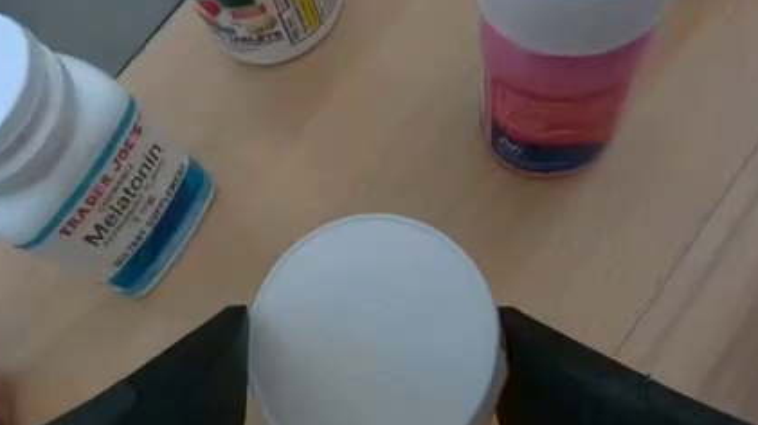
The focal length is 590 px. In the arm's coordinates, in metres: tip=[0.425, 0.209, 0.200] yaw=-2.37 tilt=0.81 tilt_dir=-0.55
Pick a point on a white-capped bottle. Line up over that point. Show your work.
White-capped bottle: pixel (371, 343)
Where the gripper would land: (376, 340)
Error right in the picture ≈ 0.001 m
Error up in the picture ≈ -0.004 m
Picture right, in the arm's axes = (cos(yaw), sin(yaw)) = (cos(-2.37), sin(-2.37)) = (-0.717, -0.697)
Picture up, in the arm's axes = (-sin(yaw), cos(yaw)) = (0.697, -0.717)
Move = error right · picture right + error up · picture up = 0.001 · (-0.717, -0.697) + (-0.004) · (0.697, -0.717) = (-0.004, 0.002) m
Target = tip + move = (0.425, 0.209) + (-0.004, 0.002) = (0.421, 0.211) m
Distance to move = √((-0.004)² + 0.002²) = 0.004 m
Lined up to begin with (within 0.02 m)? 0.004 < 0.02, so yes
